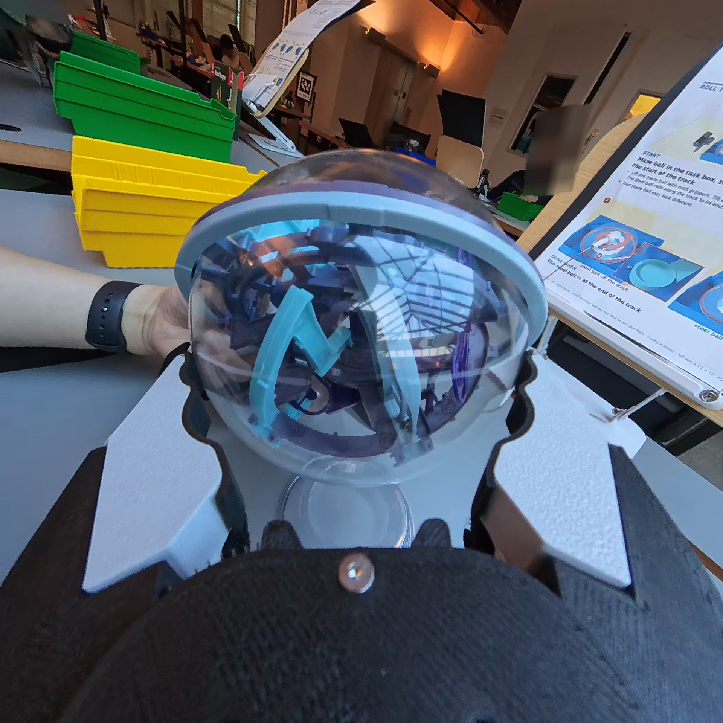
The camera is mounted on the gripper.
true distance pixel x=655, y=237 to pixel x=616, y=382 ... 0.956 metres
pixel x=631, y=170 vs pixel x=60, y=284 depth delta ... 0.105 metres
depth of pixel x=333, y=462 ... 0.119 metres
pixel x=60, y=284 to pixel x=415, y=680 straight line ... 0.342 metres
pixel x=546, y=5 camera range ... 3.604 metres
